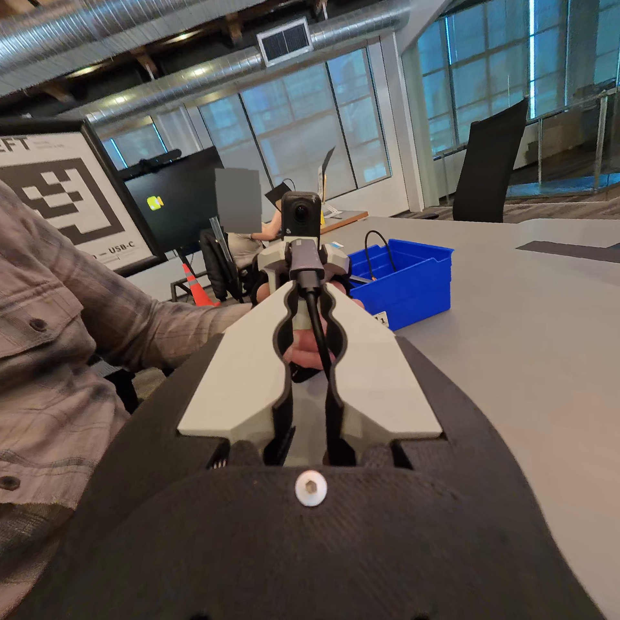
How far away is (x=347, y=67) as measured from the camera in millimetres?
4399

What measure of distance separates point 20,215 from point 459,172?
232.48 inches

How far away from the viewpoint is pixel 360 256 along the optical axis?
0.581 metres

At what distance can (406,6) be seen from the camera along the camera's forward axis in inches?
140.69

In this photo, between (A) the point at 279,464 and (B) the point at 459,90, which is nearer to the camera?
(A) the point at 279,464

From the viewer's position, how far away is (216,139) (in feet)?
14.676

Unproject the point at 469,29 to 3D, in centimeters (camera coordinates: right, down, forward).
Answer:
(258.4, -454.3, 421.8)

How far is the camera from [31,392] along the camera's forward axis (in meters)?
0.215

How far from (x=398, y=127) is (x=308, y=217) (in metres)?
5.598

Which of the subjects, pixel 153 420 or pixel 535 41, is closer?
pixel 153 420

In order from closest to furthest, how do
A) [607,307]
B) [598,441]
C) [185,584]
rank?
1. [185,584]
2. [598,441]
3. [607,307]

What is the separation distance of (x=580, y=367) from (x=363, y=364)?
320 millimetres

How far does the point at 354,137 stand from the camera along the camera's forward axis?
4.784 meters

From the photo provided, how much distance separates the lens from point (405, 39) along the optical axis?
12.656 ft

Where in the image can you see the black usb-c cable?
[317, 332]

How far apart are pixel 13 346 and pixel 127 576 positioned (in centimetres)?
27.2

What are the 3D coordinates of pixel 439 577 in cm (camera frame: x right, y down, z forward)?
(2.0, 4.1, 4.0)

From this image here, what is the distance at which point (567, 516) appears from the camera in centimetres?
17.3
